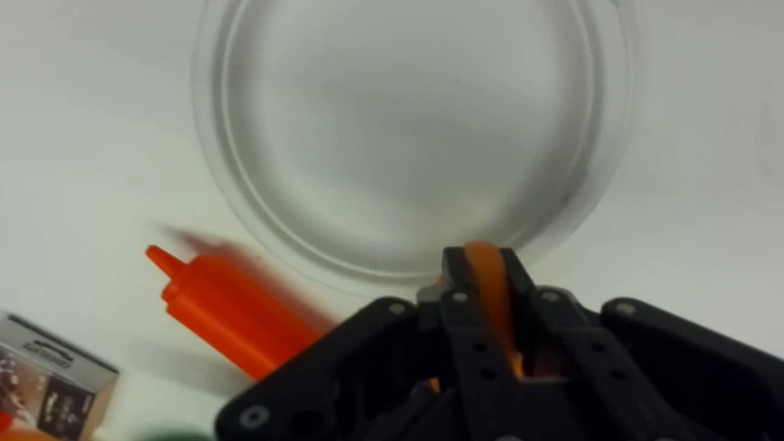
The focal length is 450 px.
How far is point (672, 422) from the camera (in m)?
0.074
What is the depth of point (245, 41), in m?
0.199
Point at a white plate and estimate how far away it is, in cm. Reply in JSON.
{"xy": [412, 121], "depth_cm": 20.2}
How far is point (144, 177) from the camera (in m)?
0.231
